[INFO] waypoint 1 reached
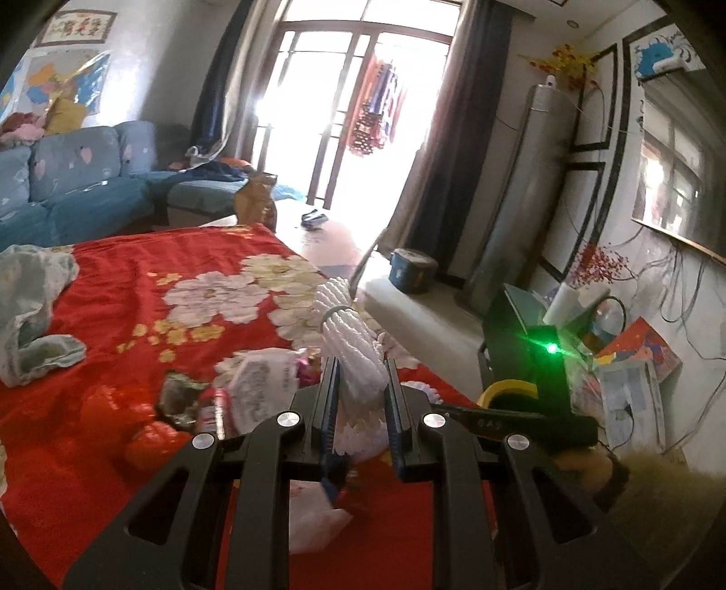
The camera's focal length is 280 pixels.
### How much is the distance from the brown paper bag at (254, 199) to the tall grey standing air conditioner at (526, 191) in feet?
5.3

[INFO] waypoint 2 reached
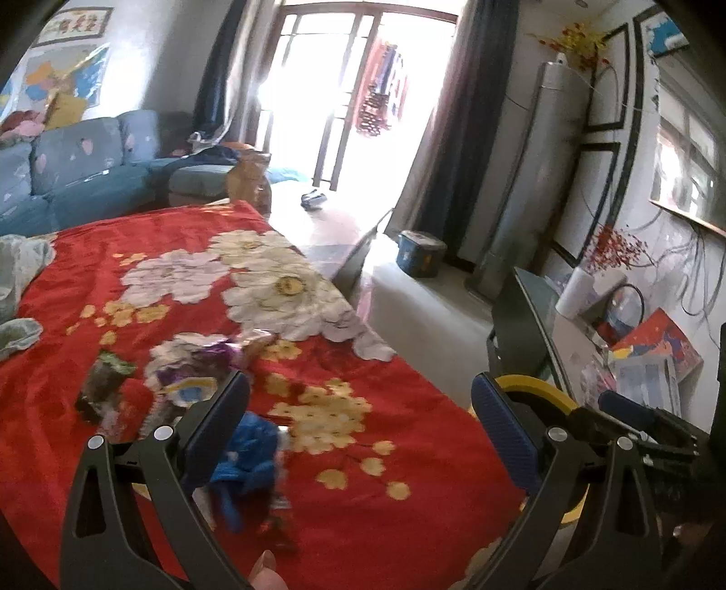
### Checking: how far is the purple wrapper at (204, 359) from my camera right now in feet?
0.7

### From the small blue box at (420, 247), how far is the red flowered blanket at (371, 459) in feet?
5.5

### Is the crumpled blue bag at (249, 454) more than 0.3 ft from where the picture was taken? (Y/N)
Y

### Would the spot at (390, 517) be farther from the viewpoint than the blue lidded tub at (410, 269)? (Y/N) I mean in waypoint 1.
N

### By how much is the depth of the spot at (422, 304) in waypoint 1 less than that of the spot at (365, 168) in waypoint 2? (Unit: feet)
2.2

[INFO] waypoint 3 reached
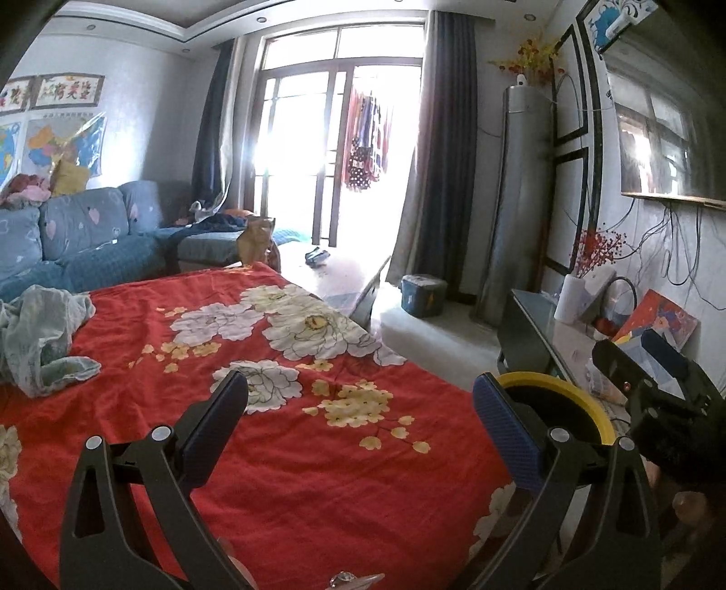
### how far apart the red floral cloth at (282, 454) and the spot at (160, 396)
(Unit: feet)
0.5

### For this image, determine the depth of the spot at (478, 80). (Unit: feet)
5.2

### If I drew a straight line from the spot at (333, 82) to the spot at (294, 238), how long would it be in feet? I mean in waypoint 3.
5.3

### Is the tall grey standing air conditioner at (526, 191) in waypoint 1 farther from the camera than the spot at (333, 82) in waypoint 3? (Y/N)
N

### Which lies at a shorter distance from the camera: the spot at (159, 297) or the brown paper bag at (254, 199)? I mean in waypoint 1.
spot at (159, 297)

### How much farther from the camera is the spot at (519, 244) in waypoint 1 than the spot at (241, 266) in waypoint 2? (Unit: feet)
4.3

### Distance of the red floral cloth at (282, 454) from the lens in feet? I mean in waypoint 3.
0.7

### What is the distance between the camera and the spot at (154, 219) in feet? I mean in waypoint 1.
5.2

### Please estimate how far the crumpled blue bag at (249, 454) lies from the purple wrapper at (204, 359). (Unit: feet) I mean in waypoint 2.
0.3

